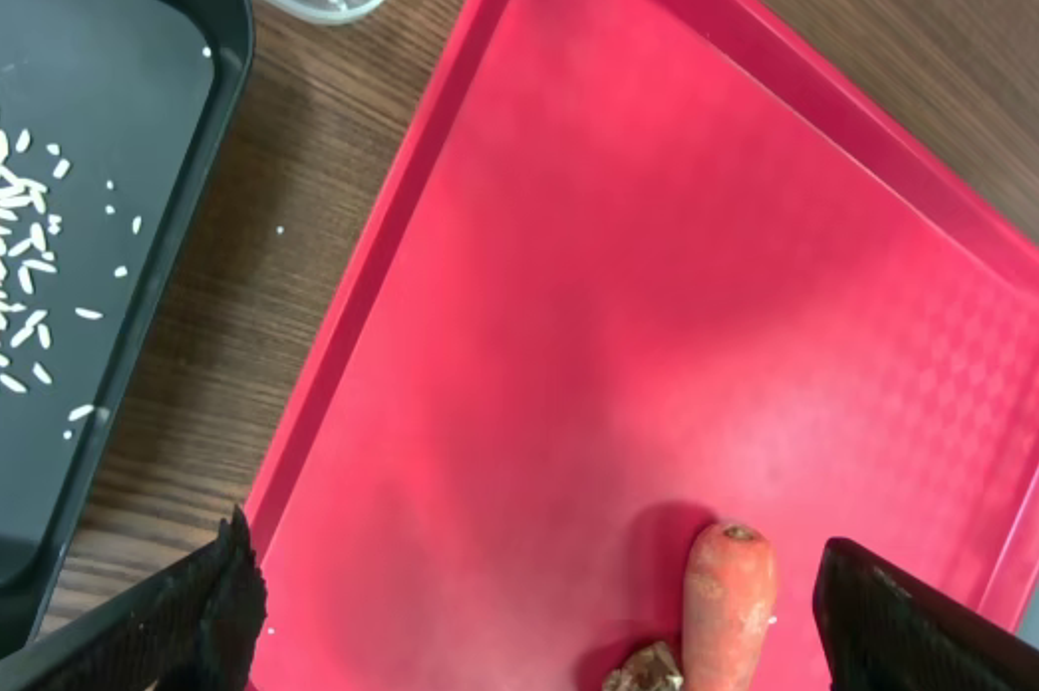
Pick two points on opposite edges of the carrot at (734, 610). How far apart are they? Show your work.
Physical size ≈ 3.3 cm
Edges: (685, 609), (772, 612)
Size in the image = √((772 − 685)² + (612 − 609)²) = 87 px
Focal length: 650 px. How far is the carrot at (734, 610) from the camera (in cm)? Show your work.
Distance from the camera = focal length × physical size / size in the image = 650 × 3.3 / 87 = 24.7 cm
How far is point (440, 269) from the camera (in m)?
0.208
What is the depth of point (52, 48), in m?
0.159
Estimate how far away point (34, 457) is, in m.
0.171
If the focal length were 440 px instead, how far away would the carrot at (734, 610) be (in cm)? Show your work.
Distance from the camera = focal length × physical size / size in the image = 440 × 3.3 / 87 = 16.7 cm
